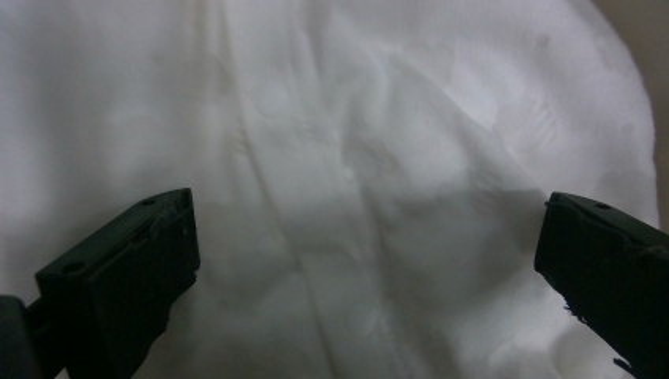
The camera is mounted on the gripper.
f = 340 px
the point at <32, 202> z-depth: 4 inches
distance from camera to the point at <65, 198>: 4 inches
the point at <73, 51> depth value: 4 inches
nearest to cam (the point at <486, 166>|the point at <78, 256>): the point at <78, 256>
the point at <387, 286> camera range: 4 inches
